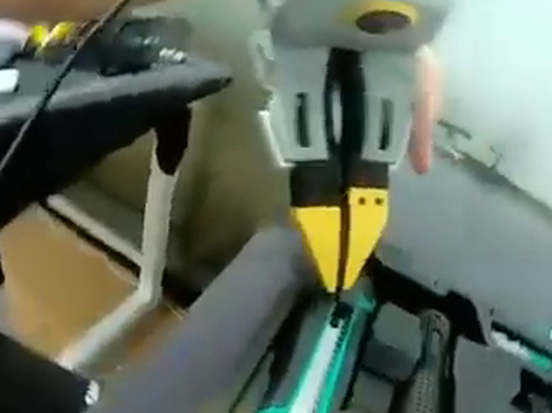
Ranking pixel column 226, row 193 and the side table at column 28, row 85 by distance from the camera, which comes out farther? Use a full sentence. Between pixel column 226, row 193 and the side table at column 28, row 85, the greater distance from the camera belongs to pixel column 226, row 193.
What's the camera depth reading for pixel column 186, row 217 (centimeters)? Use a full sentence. Looking through the camera, pixel column 186, row 217 is about 106.5cm away.
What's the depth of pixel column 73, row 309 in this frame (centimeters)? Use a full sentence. In camera coordinates, pixel column 73, row 309 has a depth of 100.7cm.
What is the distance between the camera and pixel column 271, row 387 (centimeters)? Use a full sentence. From the viewpoint of this photo, pixel column 271, row 387 is 13.7cm away.
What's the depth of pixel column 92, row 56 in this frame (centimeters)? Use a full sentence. Seen from the camera, pixel column 92, row 56 lies at a depth of 56.0cm.
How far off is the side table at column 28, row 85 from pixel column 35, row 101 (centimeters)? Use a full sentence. In the real scene, pixel column 35, row 101 and the side table at column 28, row 85 are separated by 8.4cm, point to point.
